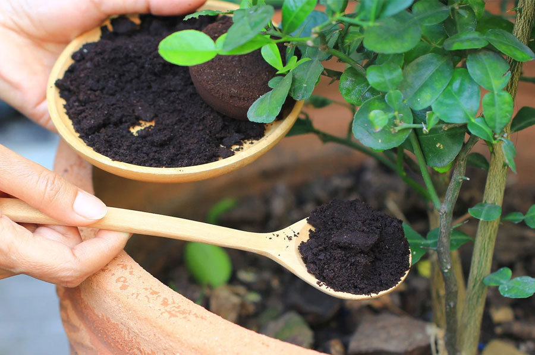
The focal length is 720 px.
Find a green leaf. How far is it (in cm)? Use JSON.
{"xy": [385, 133], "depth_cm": 40.7}
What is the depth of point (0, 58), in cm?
57.5
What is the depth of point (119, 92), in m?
0.533
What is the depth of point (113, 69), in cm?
54.1
